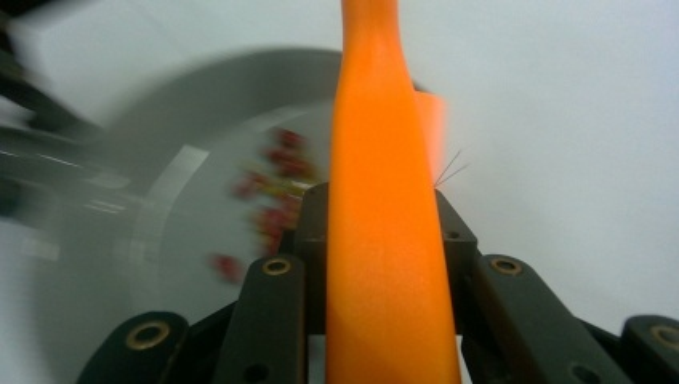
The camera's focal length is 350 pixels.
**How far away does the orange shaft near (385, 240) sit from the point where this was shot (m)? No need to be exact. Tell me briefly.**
About 0.07 m.

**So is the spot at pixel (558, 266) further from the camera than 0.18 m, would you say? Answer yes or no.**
No.

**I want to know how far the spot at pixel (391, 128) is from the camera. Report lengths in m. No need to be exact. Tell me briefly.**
Somewhere near 0.09 m.

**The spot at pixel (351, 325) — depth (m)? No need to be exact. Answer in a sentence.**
That's 0.07 m.

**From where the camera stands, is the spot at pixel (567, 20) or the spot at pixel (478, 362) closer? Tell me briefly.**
The spot at pixel (478, 362), by the look of it.

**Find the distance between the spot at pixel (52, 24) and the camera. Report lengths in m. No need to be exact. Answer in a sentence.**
The spot at pixel (52, 24) sits about 0.30 m away.

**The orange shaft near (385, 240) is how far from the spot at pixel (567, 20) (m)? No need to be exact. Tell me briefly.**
approx 0.21 m

